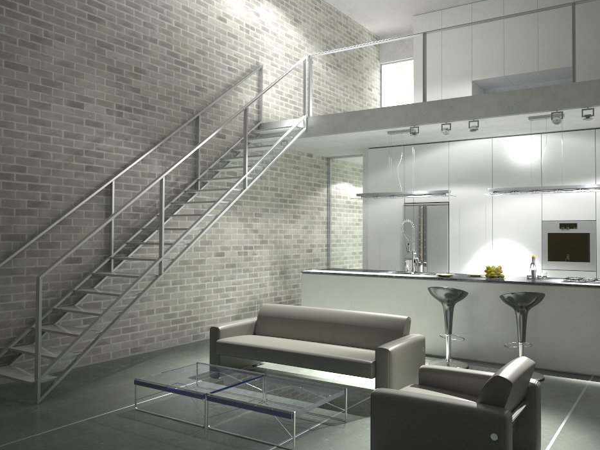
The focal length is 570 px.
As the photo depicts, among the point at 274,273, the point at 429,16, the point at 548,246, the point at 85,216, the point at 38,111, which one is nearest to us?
the point at 38,111

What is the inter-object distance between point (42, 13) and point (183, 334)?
428 centimetres

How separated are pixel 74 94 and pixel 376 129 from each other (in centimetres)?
399

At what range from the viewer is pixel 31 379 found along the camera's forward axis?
5174 millimetres

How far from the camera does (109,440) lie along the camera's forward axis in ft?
13.8

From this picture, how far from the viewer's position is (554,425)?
4.53m

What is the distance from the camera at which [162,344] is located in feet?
24.5

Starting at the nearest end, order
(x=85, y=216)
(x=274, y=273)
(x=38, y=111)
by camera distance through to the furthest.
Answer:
(x=38, y=111), (x=85, y=216), (x=274, y=273)

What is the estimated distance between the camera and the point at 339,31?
1139 cm

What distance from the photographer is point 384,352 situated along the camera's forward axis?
4.92m

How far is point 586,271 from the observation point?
25.9 feet

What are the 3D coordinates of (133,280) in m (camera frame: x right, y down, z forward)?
(-2.07, 0.68, 7.07)

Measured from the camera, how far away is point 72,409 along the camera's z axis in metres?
4.90

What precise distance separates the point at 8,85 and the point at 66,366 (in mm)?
3039

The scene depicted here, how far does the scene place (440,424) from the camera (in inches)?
130

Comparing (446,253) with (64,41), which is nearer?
(64,41)

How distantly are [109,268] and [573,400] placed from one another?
16.8ft

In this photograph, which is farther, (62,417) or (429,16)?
(429,16)

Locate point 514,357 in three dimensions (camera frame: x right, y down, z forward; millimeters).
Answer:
(2476, 1530, 6555)

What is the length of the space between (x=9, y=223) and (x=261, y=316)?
280 cm

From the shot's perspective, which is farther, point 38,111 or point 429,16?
point 429,16

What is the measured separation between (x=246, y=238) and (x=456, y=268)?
332cm

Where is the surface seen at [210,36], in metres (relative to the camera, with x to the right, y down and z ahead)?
(-1.30, -2.74, 8.24)
